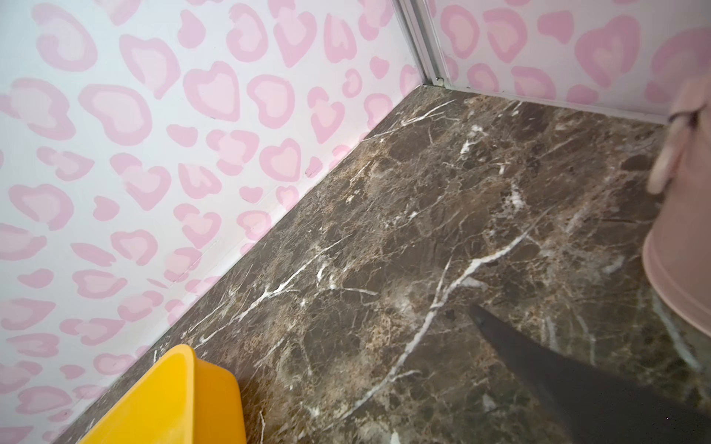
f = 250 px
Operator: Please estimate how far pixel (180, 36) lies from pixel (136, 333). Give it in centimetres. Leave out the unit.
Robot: 51.5
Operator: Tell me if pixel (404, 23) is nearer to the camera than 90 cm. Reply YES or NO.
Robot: YES
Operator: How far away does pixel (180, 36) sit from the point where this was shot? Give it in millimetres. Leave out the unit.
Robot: 332
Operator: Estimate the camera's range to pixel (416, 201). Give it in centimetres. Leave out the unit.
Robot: 29.9
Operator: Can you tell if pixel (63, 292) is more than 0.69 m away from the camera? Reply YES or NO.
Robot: NO
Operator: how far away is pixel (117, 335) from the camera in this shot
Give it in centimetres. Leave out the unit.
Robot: 48.3
